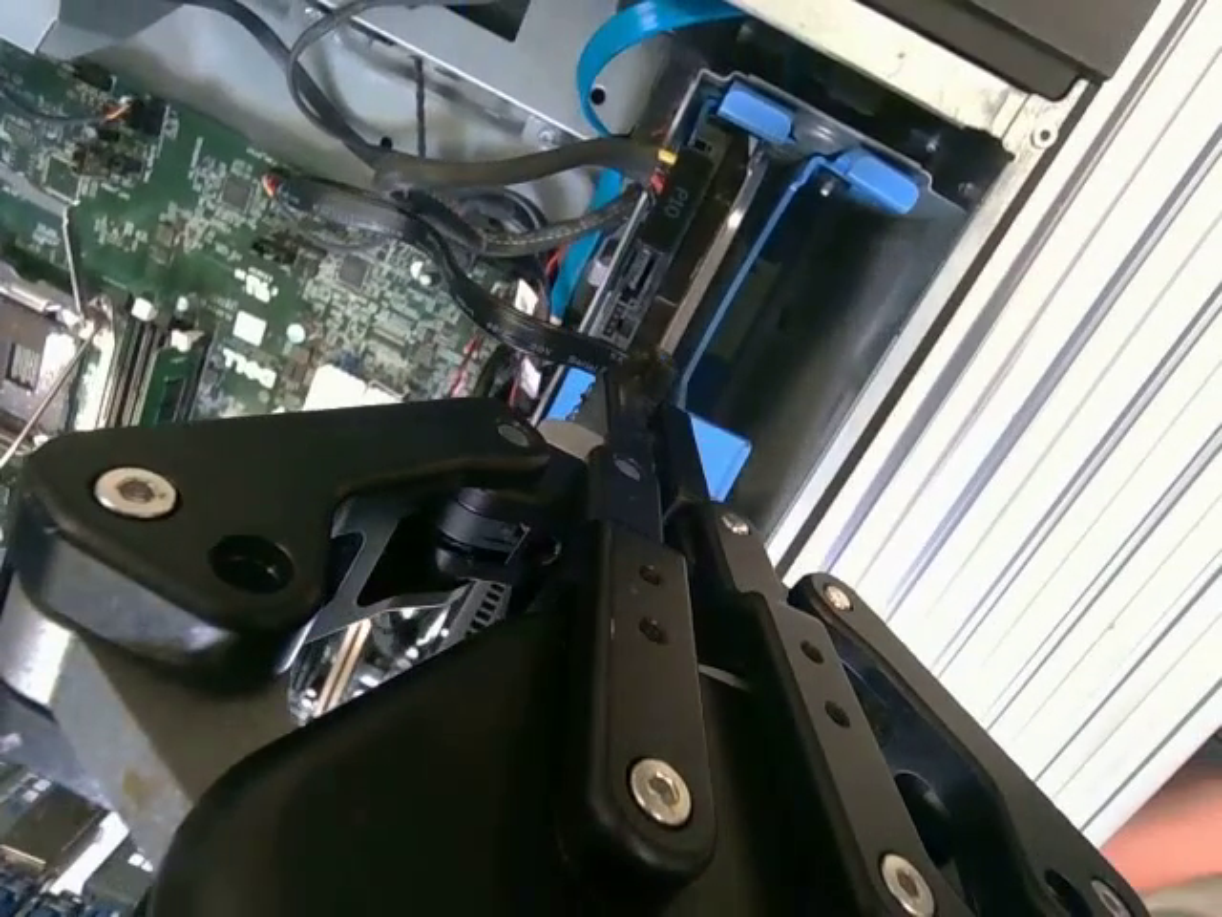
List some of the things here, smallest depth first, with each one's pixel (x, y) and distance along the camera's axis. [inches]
1. blue flat cable: [871, 180]; 6.5 in
2. blue flat cable: [575, 260]; 9.8 in
3. green motherboard: [237, 312]; 13.3 in

